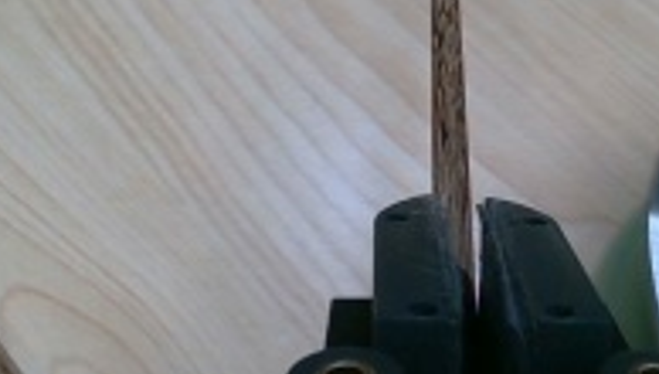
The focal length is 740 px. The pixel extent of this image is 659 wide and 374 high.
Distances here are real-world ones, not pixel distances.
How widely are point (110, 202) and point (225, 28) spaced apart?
64 millimetres

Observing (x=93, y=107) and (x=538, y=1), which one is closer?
(x=93, y=107)

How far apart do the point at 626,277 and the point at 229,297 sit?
0.098m

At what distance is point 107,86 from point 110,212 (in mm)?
40

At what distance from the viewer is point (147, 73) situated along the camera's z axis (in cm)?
21.2

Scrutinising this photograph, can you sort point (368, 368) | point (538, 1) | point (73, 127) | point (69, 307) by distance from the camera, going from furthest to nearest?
point (538, 1)
point (73, 127)
point (69, 307)
point (368, 368)

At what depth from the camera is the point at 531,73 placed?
8.63 inches

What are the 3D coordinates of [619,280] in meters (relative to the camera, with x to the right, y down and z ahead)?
(0.073, 0.023, 0.178)

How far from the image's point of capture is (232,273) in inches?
7.09

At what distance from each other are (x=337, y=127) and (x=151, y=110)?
0.050 m

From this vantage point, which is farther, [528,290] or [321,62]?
[321,62]

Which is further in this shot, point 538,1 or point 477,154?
point 538,1

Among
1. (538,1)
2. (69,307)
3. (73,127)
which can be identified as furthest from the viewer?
(538,1)

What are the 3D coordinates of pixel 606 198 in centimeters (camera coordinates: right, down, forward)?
(7.6, 0.3, 19.6)

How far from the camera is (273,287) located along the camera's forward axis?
7.03 inches

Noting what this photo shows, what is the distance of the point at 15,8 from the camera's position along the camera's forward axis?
22.3cm

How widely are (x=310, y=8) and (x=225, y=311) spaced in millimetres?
100

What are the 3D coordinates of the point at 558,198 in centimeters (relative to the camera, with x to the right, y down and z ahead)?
(6.2, 0.3, 19.5)

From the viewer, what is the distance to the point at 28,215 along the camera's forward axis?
0.614 feet

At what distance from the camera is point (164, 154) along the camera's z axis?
198 mm

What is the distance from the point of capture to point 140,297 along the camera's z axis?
0.578 feet

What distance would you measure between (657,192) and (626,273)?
0.049 meters

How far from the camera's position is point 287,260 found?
0.183m
